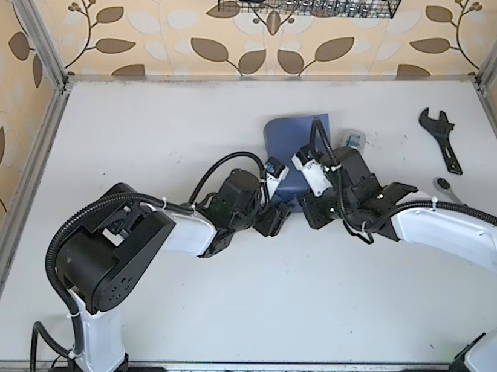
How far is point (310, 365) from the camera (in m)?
0.783
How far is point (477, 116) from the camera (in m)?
1.149
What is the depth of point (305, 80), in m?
1.251
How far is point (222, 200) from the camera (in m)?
0.765
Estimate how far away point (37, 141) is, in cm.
116.4
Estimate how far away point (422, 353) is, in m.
0.803
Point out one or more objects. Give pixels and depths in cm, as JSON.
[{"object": "black adjustable wrench", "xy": [441, 127], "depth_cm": 110.7}, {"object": "red handled ratchet wrench", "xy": [439, 182], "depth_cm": 100.3}]
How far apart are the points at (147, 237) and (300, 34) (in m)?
0.773
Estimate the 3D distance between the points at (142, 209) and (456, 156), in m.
0.801
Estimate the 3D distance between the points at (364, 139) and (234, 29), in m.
0.424
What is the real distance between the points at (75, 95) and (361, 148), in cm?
77.0
